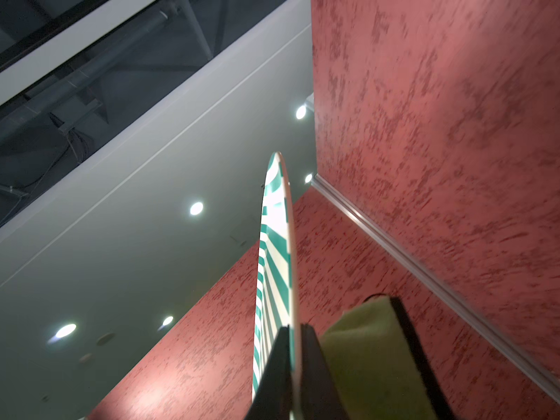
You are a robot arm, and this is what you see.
camera-to-surface at (91,79) distance	1.36 meters.
distance camera to the surface at (126,268)	2.12 meters.
depth at the surface at (538,35)	0.20 meters.
the surface at (103,53) observed depth	1.33 meters.
camera depth of the surface at (400,284)	0.74 meters.
farther item, the surface at (155,372) vs the surface at (168,167)	The surface at (168,167).
